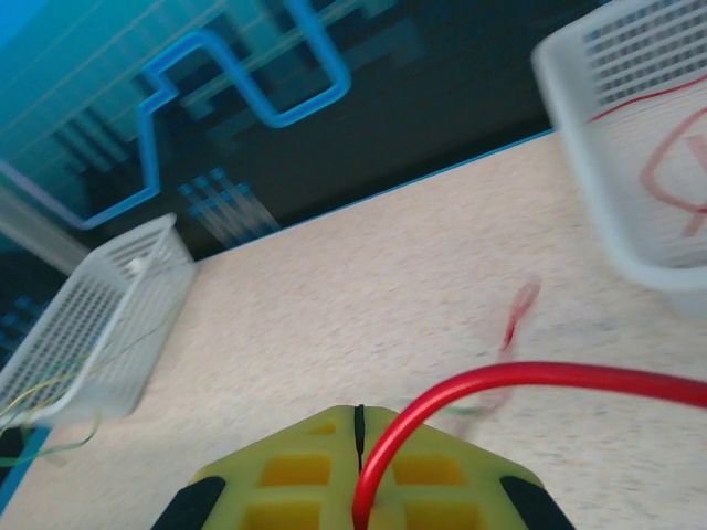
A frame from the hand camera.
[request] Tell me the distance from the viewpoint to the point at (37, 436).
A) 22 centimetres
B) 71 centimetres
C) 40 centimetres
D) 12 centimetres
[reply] B
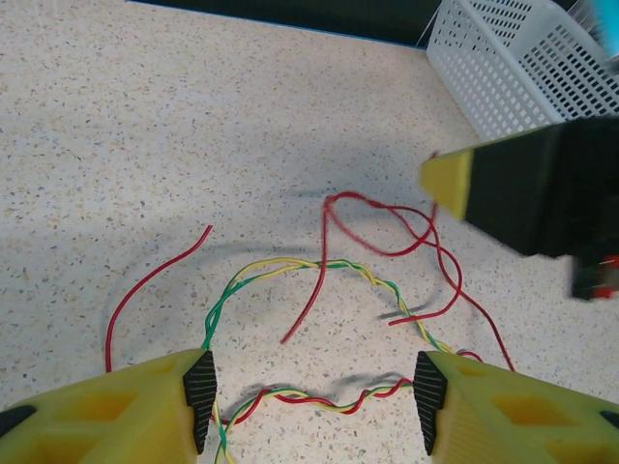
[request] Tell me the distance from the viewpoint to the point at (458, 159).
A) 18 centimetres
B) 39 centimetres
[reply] A
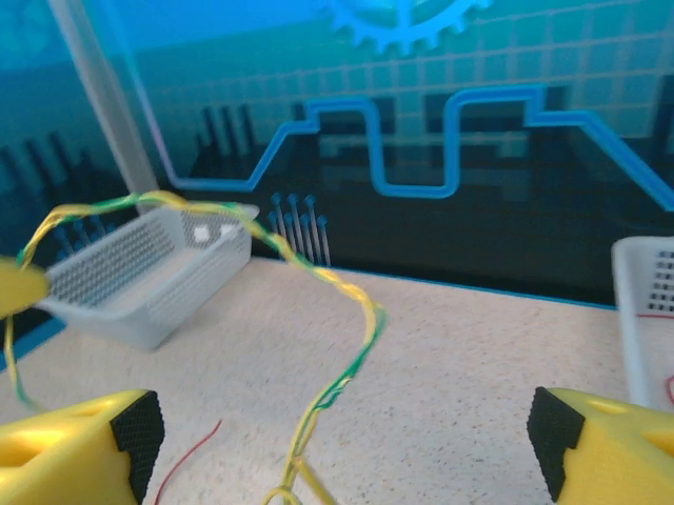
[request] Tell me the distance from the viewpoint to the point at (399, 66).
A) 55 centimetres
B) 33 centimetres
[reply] A
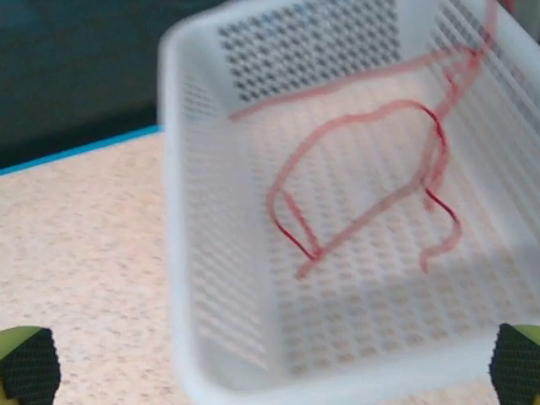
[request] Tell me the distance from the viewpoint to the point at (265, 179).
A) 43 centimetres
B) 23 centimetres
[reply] A
